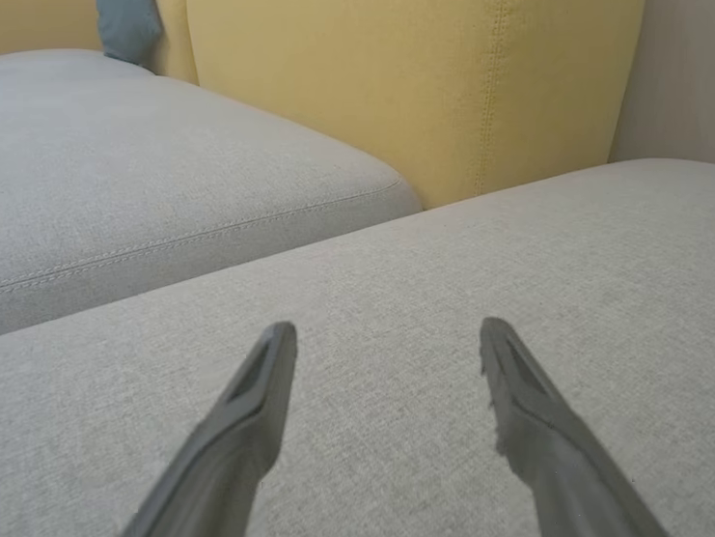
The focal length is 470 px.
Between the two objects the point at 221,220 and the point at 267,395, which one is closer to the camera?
the point at 267,395

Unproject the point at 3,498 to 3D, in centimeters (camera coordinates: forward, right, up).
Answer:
(15.9, -12.1, -7.9)

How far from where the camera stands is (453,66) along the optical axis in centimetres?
56.2

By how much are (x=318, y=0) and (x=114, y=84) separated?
62.1cm

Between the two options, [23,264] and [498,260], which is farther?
[23,264]

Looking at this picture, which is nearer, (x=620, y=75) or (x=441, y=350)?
(x=441, y=350)

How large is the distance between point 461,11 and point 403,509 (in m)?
0.544

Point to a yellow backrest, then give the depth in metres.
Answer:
(395, 42), 0.631 metres

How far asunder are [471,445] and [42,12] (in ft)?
8.832

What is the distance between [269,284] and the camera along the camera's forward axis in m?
0.290

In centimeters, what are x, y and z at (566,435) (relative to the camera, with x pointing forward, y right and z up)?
(7.0, 3.3, -2.6)

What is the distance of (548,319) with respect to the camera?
23.2cm

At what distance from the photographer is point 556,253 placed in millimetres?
299

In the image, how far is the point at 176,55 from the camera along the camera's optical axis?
1473 millimetres

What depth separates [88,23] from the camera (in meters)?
2.195

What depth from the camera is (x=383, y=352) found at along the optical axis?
0.218 metres

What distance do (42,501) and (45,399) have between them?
0.062m

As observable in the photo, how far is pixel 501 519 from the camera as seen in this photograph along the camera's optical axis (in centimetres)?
14.2
